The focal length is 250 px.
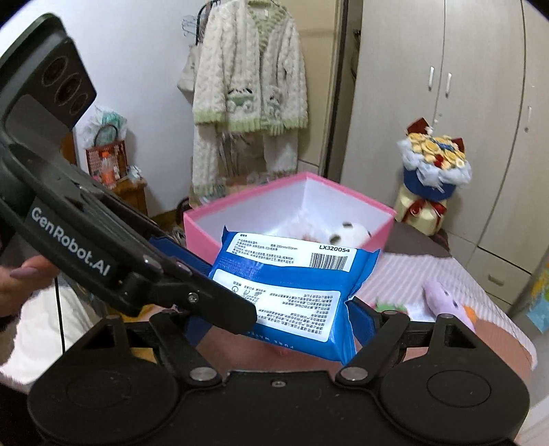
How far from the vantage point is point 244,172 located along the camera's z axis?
1662mm

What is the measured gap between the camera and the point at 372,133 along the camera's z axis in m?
0.974

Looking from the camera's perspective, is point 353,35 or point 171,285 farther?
point 353,35

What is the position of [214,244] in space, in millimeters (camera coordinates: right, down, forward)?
(-74, 2, 295)

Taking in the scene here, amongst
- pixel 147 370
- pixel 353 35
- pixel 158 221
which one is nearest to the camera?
pixel 147 370

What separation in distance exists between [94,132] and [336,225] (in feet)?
4.214

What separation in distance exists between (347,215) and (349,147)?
72.4 cm

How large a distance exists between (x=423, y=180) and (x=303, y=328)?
29.45 inches

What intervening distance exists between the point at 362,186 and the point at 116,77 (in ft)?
4.703

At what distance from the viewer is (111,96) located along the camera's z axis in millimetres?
1015

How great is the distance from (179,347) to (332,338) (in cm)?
7.8

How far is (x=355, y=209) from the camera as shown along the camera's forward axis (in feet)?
1.540

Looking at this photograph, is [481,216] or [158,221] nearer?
[481,216]

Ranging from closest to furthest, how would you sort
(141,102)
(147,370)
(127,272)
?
(147,370)
(127,272)
(141,102)

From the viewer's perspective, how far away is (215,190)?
1.175 metres

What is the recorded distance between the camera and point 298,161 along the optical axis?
140.3 centimetres

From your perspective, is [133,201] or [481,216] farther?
[133,201]

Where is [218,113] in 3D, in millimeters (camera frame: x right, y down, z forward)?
(-235, -508, 900)

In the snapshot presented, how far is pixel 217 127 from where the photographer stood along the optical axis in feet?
3.308

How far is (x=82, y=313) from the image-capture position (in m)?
0.608

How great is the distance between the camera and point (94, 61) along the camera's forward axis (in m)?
0.827

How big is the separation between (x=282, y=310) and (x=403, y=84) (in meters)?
1.061

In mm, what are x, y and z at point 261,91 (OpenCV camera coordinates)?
(-71, -666, 988)
